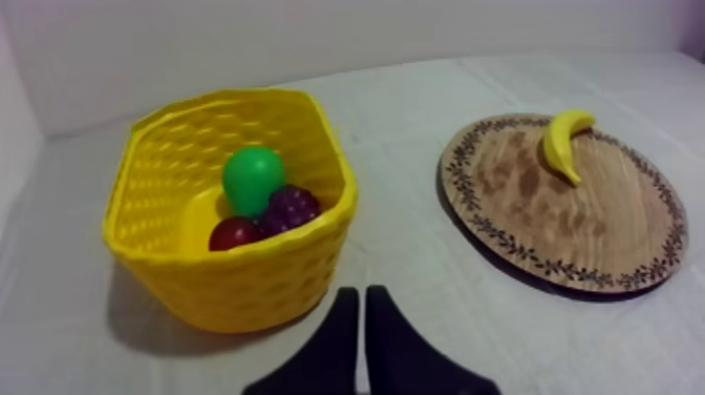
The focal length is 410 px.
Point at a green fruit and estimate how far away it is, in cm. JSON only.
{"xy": [253, 171], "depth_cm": 35.9}
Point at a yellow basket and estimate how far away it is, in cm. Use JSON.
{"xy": [238, 290], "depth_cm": 23.7}
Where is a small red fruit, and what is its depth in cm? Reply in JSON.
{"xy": [236, 232], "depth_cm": 32.0}
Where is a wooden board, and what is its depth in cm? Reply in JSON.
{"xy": [593, 234], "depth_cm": 31.7}
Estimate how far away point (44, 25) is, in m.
0.448
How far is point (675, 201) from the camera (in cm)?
33.7
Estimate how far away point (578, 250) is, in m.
0.306
